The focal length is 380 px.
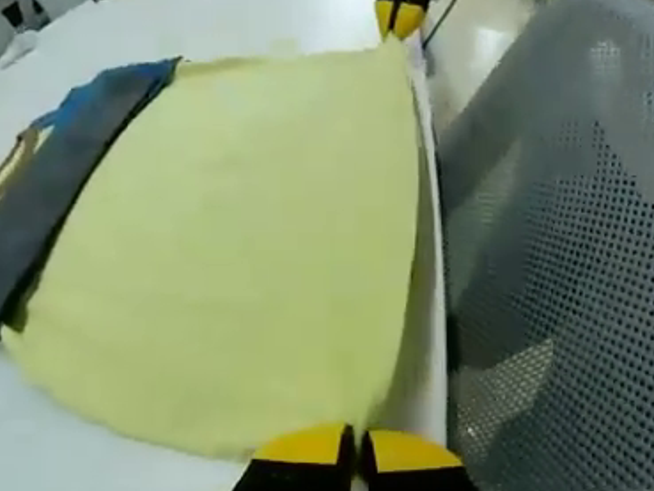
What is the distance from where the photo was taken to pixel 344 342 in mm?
168

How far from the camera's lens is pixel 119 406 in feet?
0.50

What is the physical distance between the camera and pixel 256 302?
18.7 cm

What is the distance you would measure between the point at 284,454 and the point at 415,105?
27.7 cm

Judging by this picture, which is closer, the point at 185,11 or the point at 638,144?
the point at 638,144

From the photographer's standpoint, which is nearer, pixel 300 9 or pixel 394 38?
pixel 394 38

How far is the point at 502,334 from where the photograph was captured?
151 millimetres

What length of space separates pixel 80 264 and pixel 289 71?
25.4 cm

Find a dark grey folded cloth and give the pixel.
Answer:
[18, 218]

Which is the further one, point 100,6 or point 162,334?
point 100,6

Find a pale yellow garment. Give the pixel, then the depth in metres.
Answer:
(249, 226), 0.218 metres

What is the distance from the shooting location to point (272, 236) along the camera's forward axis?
213 millimetres

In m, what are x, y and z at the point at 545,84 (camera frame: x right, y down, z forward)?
(0.118, -0.091, 0.169)

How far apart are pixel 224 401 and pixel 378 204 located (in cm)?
13.9

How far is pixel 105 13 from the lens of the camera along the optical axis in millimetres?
706

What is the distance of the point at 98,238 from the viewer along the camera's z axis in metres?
0.22

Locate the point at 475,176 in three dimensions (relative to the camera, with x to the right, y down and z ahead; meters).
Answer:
(0.089, -0.043, 0.212)

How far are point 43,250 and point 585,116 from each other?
1.112 ft

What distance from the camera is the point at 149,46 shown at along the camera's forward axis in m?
0.44
